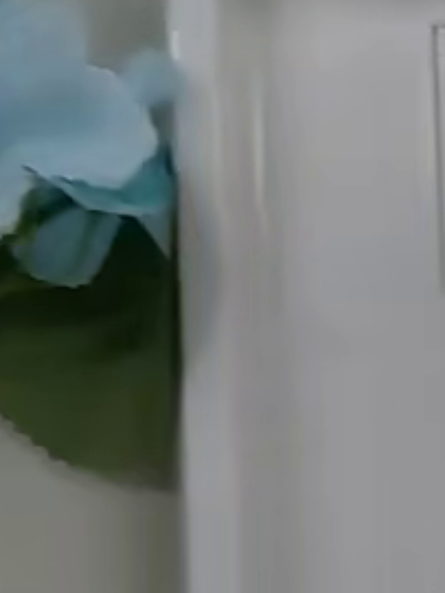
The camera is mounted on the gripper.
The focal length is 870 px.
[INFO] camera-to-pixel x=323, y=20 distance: 24.4 cm.
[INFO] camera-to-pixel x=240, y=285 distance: 23.4 cm.
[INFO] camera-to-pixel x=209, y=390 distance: 20.4 cm.
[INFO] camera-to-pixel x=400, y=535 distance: 22.5 cm.
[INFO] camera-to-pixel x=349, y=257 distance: 23.6 cm.
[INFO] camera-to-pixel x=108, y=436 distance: 24.2 cm.
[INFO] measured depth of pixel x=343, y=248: 23.6 cm.
